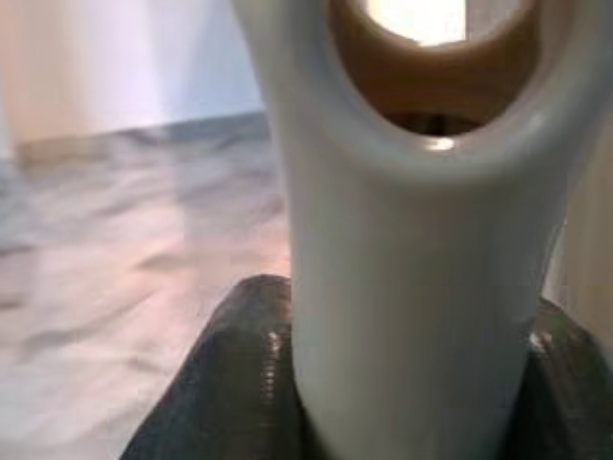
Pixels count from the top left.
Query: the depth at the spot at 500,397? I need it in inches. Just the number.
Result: 2.5
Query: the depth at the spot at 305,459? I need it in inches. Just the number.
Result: 2.7
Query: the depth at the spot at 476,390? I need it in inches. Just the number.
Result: 2.5
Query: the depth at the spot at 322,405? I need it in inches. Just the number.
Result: 2.6
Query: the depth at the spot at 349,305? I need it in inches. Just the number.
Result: 2.3
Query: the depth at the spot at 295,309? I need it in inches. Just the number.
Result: 2.6
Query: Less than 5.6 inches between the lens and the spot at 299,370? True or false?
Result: True.
